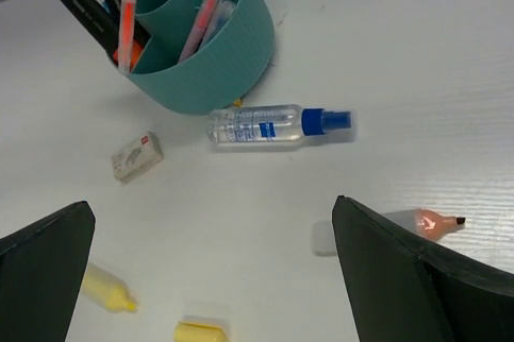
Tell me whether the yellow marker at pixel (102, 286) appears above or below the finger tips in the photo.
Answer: below
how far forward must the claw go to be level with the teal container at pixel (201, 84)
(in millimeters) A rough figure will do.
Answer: 197
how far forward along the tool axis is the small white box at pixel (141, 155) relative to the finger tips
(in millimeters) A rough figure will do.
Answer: 193
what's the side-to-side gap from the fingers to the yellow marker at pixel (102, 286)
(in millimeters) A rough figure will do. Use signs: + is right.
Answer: -108
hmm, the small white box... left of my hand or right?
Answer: left
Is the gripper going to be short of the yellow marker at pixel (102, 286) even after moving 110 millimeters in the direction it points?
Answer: no
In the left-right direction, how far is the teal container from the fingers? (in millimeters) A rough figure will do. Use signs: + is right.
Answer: -15
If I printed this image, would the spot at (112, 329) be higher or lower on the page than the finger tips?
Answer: lower
